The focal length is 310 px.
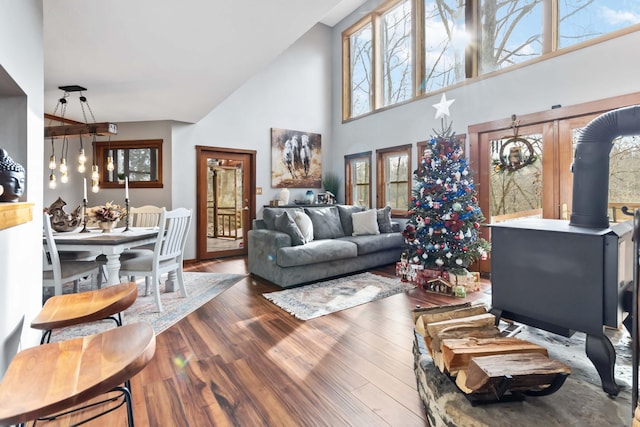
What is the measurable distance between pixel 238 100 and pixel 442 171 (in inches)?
154

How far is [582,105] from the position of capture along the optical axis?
10.7ft

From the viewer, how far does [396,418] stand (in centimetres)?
152

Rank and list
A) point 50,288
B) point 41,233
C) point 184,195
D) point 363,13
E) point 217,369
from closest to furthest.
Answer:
point 41,233 → point 217,369 → point 50,288 → point 184,195 → point 363,13

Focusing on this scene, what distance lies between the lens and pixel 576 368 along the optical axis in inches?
60.9

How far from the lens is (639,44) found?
2.91 m

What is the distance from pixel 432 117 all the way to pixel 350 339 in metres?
3.84

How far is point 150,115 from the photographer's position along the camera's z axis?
4785 millimetres

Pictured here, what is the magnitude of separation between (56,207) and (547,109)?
556 centimetres

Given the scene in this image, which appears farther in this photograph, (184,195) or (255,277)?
(184,195)

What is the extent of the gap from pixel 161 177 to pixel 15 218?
453 cm

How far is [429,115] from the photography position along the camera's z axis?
16.2 feet

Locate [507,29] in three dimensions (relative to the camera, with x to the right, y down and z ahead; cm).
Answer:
(244, -239, 404)

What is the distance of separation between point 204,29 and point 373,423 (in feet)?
9.15

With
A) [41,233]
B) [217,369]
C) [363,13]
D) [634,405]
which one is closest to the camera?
[634,405]

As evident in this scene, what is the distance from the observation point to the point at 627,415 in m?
1.18

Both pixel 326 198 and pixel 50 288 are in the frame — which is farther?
pixel 326 198

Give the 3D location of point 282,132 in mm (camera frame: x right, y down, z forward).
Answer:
(-755, -1631, 6250)

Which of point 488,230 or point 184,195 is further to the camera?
point 184,195

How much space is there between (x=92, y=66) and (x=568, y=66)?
487 centimetres

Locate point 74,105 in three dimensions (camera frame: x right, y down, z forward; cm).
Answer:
(-334, -147, 423)

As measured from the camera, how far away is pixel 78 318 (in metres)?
1.24

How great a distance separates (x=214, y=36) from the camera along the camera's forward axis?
2463mm
